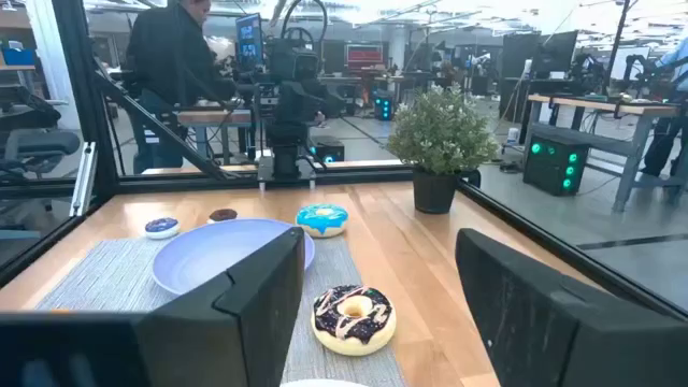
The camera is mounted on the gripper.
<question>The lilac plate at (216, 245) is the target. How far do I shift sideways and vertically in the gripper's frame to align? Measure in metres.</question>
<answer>Left: 0.194m, then down: 0.193m</answer>
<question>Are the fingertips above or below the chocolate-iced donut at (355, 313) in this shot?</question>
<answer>Above</answer>
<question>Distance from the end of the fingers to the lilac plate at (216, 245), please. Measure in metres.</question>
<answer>Around 0.444m</answer>
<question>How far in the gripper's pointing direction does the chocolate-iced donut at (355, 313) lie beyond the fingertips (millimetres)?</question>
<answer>Around 183mm</answer>
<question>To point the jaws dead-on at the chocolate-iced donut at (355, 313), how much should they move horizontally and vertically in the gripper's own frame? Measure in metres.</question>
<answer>Right: 0.001m, then down: 0.175m</answer>
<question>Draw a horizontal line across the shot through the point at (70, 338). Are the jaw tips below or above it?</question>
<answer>Above</answer>
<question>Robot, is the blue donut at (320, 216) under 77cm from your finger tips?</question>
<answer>Yes</answer>
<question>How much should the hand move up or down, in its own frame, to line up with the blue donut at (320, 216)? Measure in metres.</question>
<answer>Down: 0.172m</answer>
